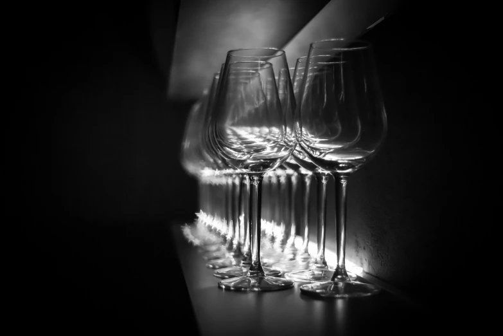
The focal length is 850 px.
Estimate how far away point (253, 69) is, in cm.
80.7
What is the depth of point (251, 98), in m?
0.800
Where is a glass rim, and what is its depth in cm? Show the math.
Position in the image: (342, 49)
Edges: (309, 44), (370, 44)
Span in the image = 370 - 309 = 61 px
Actual span: about 5.6 cm
Depth = focal length * actual span / span in the image = 850 * 5.6 / 61 = 78.0 cm
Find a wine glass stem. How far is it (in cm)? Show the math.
Position in the image: (340, 225)
Edges: (339, 280), (340, 175)
Span in the image = sqrt((340 - 339)^2 + (280 - 175)^2) = 105 px
Actual span: about 9.7 cm
Depth = focal length * actual span / span in the image = 850 * 9.7 / 105 = 78.5 cm
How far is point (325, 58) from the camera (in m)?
0.784
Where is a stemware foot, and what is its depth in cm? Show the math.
Position in the image: (340, 289)
Edges: (300, 288), (380, 289)
Span in the image = sqrt((380 - 300)^2 + (289 - 288)^2) = 80 px
Actual span: about 7.1 cm
Depth = focal length * actual span / span in the image = 850 * 7.1 / 80 = 75.4 cm
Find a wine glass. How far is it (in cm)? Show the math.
Position in the image: (340, 135)
Edges: (340, 295), (342, 38)
Span in the image = sqrt((342 - 340)^2 + (295 - 38)^2) = 257 px
Actual span: about 23.2 cm
Depth = focal length * actual span / span in the image = 850 * 23.2 / 257 = 76.7 cm
